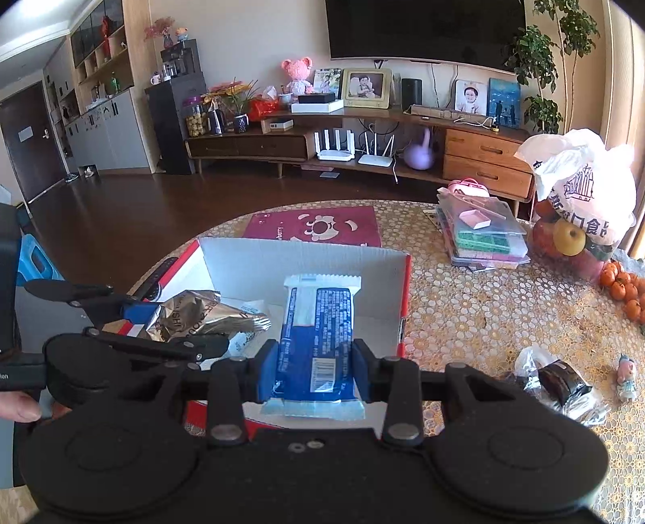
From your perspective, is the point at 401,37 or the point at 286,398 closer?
the point at 286,398

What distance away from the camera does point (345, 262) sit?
1.134 ft

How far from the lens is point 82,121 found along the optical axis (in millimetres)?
2747

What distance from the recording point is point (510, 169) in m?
1.242

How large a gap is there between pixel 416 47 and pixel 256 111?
3.750ft

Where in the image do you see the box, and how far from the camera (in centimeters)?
(306,258), 35.8 centimeters

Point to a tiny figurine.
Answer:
(627,379)

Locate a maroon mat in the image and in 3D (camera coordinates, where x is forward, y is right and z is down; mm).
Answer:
(319, 225), at (549, 4, -91)

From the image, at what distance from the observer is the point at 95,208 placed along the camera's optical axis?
2337 mm

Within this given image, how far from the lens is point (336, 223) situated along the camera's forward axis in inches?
21.62

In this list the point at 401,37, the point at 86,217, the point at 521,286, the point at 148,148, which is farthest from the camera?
the point at 148,148

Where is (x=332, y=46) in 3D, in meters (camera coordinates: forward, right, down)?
(1.493, 0.099, -1.445)

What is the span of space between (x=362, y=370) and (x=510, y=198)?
165.5 cm

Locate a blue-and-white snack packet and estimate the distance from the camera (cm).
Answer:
(319, 335), 14.9 cm

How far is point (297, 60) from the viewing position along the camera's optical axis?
65.67 inches

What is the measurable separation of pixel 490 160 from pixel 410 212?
107.5cm

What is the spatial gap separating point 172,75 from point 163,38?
509 millimetres

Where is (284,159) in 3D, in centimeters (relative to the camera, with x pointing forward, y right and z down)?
(188.9, -21.4, -76.8)

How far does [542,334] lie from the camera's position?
33.0cm

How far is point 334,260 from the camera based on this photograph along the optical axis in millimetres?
349

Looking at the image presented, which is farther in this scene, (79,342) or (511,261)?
(511,261)
